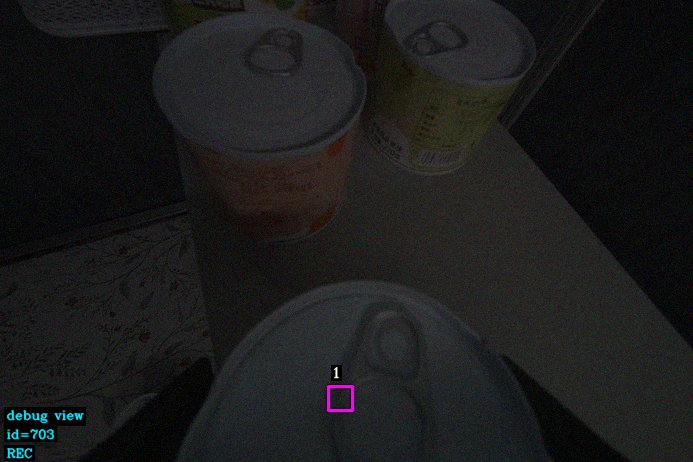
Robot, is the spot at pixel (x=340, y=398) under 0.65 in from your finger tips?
No
